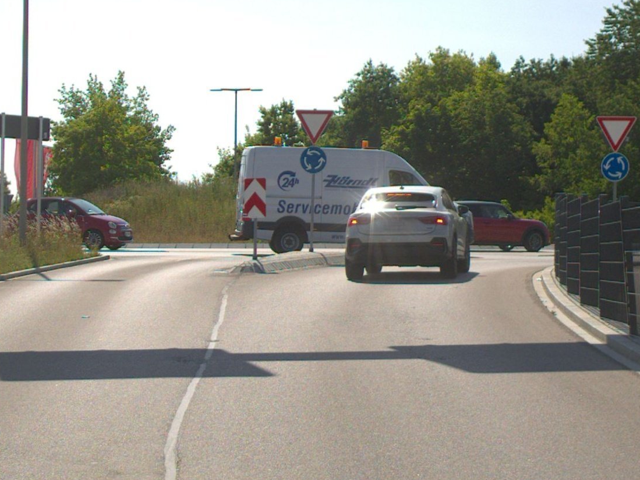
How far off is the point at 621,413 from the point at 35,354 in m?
7.08

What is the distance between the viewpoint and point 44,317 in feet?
78.9

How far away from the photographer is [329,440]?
1234 centimetres

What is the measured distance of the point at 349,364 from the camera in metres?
17.5

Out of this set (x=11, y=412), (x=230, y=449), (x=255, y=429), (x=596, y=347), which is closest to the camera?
(x=230, y=449)

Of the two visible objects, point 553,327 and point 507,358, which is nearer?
point 507,358

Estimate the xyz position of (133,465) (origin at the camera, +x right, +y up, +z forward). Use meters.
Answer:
(-1.07, -1.28, 11.40)

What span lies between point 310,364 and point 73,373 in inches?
83.4

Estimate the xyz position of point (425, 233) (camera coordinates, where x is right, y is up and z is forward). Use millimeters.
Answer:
(1703, 99, 32341)

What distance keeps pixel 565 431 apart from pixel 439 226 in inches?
772

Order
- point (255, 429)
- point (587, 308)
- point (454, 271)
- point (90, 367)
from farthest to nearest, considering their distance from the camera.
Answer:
point (454, 271) → point (587, 308) → point (90, 367) → point (255, 429)

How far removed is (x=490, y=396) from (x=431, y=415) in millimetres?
1144

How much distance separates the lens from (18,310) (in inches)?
993

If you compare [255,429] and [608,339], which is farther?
[608,339]

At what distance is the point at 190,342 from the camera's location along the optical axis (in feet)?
66.0

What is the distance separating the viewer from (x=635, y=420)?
1338 cm

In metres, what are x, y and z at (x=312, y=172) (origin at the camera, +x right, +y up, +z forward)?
(-0.18, 1.63, 48.36)

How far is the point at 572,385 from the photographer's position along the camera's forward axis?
614 inches

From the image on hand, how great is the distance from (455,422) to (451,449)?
1371 mm

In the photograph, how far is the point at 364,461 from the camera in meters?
11.6

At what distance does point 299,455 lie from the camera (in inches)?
462

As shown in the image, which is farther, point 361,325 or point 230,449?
point 361,325

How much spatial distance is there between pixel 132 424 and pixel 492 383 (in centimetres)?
360
